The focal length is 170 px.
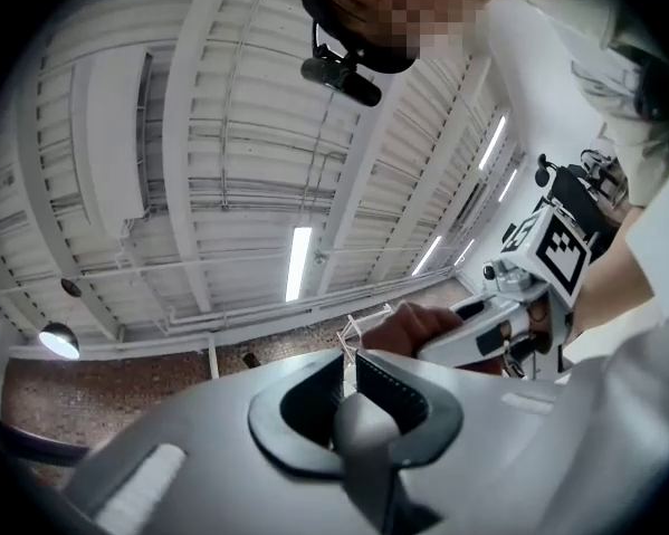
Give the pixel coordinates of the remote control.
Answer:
(366, 442)

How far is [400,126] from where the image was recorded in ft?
6.084

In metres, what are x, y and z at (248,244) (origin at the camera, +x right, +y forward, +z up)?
(-1.125, 2.089, 0.306)

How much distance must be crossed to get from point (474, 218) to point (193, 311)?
7.213m

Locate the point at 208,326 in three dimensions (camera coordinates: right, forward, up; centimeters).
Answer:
(-187.7, 213.5, -87.0)

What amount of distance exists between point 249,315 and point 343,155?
103.99 inches

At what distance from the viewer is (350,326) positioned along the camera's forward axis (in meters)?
2.788

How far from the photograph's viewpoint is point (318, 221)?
239.1 cm

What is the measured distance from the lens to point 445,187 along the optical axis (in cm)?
310.8

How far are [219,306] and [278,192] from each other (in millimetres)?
2075

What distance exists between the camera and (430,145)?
225.0cm

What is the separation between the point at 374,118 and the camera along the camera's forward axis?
1500 mm

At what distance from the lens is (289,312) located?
9.559 feet

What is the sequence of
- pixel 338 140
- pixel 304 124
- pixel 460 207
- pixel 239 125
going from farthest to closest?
pixel 460 207
pixel 338 140
pixel 304 124
pixel 239 125

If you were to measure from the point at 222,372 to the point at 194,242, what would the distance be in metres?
1.810

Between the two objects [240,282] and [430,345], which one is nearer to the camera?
[430,345]

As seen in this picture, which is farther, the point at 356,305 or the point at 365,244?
the point at 356,305

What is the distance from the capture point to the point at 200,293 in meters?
1.869
